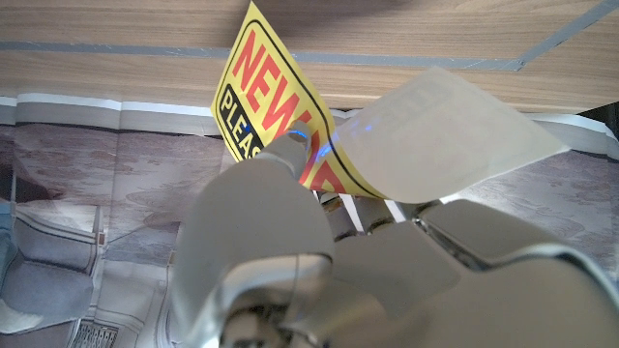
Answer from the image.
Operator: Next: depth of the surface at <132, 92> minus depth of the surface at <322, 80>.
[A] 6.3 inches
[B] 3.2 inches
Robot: B
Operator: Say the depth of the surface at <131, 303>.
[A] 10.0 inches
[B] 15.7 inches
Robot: B
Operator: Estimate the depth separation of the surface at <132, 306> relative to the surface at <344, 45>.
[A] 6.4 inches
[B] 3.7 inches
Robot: A
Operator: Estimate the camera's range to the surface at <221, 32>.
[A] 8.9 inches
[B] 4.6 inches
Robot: A
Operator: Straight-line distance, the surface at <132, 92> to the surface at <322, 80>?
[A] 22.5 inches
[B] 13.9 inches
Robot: B
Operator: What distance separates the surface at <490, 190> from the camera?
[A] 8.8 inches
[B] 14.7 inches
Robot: B
